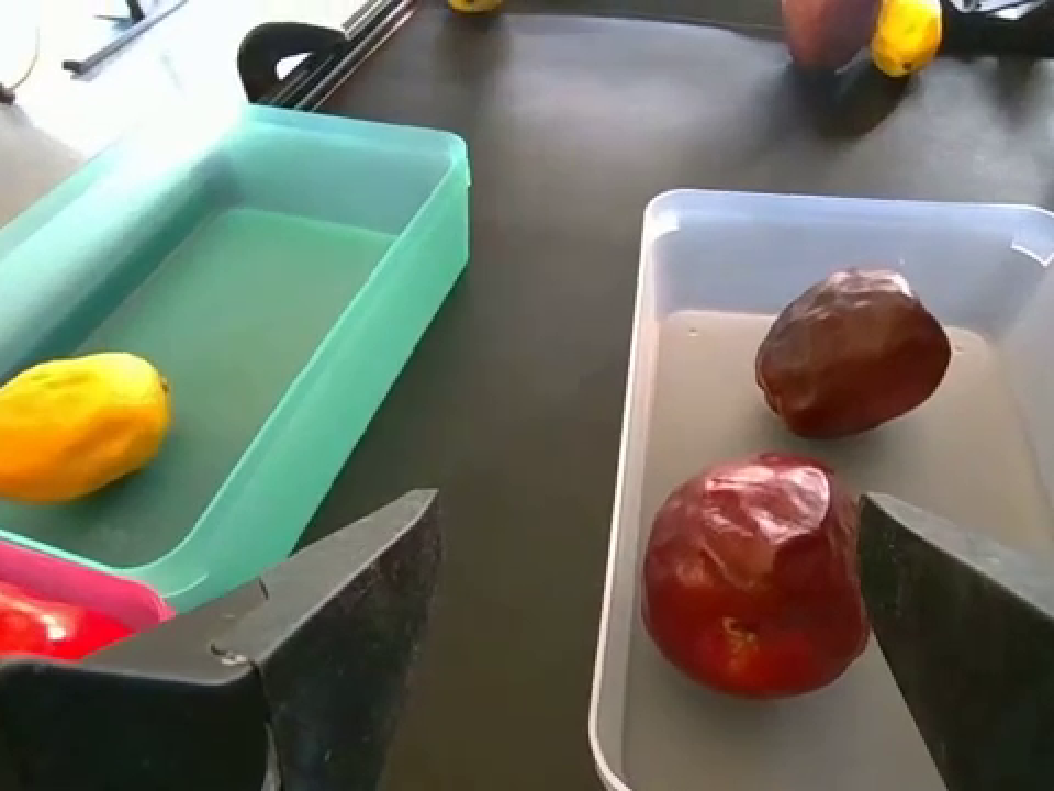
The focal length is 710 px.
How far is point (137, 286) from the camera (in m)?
0.385
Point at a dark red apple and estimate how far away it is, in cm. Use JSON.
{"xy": [752, 596], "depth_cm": 19.2}
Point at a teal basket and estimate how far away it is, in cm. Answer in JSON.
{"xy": [244, 253], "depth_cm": 40.0}
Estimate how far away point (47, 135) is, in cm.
196.2
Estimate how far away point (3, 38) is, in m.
2.322
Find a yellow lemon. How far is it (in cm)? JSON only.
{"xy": [64, 429], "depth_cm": 27.1}
